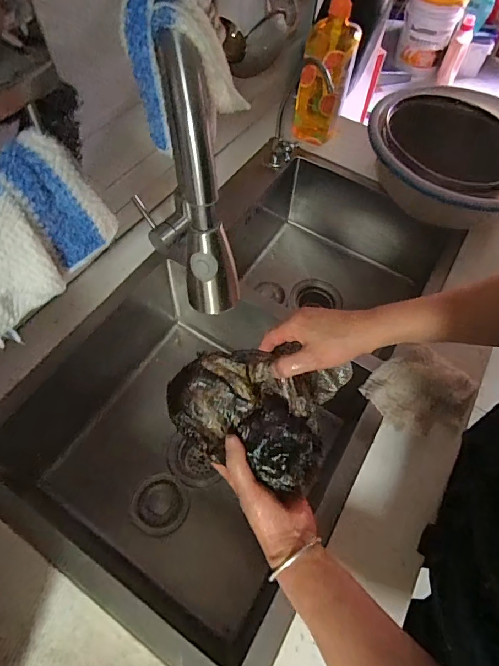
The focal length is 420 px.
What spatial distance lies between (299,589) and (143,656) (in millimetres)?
176

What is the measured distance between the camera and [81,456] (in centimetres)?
75.3

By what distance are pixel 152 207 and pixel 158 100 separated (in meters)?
0.414

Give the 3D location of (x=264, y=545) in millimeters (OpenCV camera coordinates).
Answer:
(15, 204, 432)

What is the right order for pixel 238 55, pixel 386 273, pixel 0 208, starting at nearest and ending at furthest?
pixel 0 208
pixel 238 55
pixel 386 273

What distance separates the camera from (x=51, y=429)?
743 millimetres

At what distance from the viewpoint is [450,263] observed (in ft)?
2.374

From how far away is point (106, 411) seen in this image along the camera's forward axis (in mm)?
800

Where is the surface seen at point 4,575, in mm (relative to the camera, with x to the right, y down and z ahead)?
(-260, 255, 482)

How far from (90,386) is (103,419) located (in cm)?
6.5

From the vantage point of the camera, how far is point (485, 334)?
43.3cm

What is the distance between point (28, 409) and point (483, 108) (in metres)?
1.028

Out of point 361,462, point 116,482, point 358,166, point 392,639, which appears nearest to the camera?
point 392,639

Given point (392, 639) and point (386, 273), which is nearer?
point (392, 639)

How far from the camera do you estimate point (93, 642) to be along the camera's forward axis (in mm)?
455

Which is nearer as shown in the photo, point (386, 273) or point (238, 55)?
point (238, 55)

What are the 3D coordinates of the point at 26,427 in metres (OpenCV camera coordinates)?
(-0.367, 0.152, 0.721)

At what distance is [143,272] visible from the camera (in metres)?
0.685

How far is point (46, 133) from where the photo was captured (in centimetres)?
31.3

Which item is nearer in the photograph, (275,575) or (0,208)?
(0,208)

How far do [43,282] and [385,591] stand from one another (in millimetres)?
456

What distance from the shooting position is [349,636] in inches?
14.25

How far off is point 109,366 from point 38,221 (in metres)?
0.519
